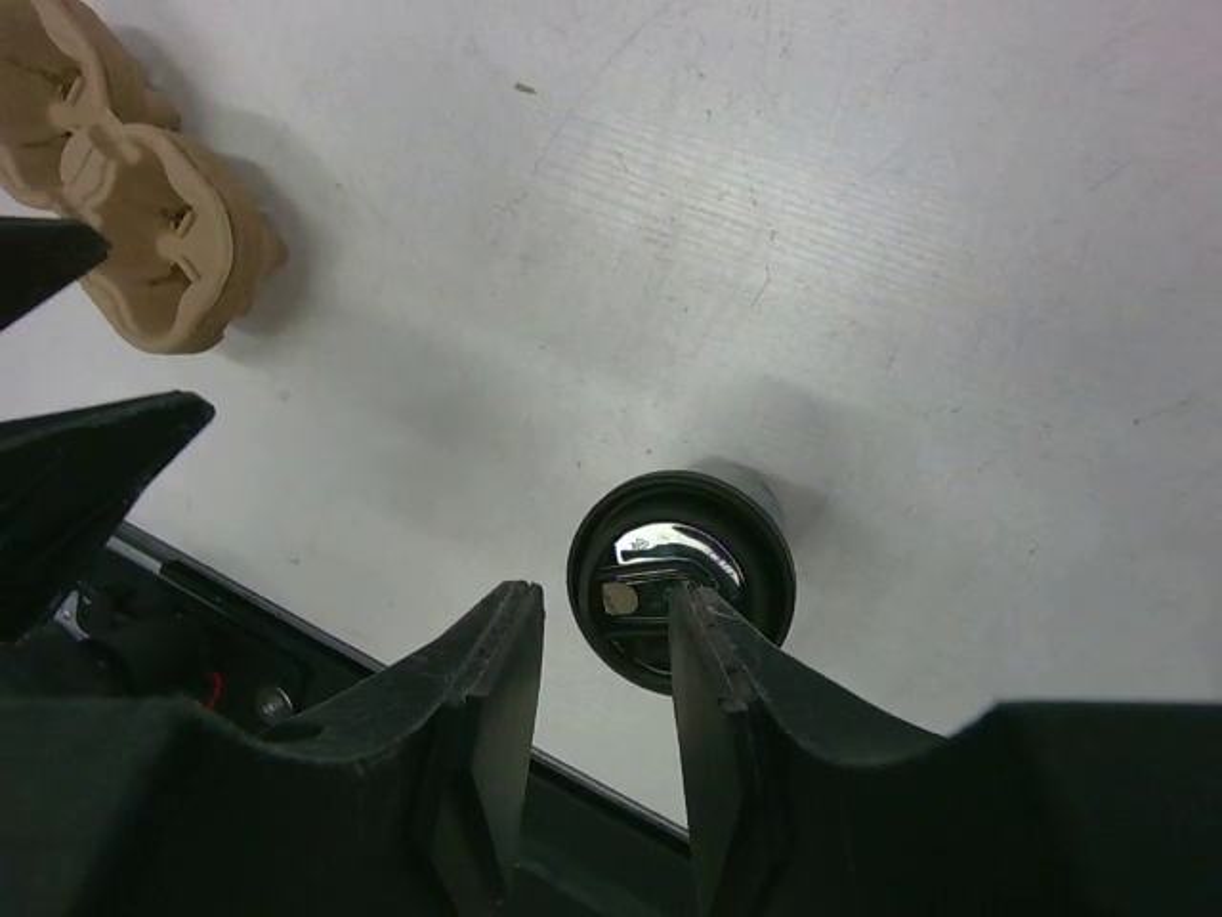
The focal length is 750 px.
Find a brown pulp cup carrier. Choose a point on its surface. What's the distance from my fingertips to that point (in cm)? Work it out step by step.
Where the fingertips would meet: pixel (592, 550), depth ~ 14.9 cm
Brown pulp cup carrier: pixel (90, 151), depth ~ 39.4 cm
Forward = object depth - fingertip depth = 39.4 - 14.9 = 24.5 cm
Right of the fingertips ~ -27.1 cm
Down from the fingertips ~ -18.0 cm
Total distance = sqrt(forward**2 + right**2 + down**2) = sqrt(24.5**2 + (-27.1)**2 + (-18.0)**2) = 40.7 cm
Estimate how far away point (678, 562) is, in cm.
27.9
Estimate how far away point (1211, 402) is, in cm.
30.6
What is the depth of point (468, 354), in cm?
41.6
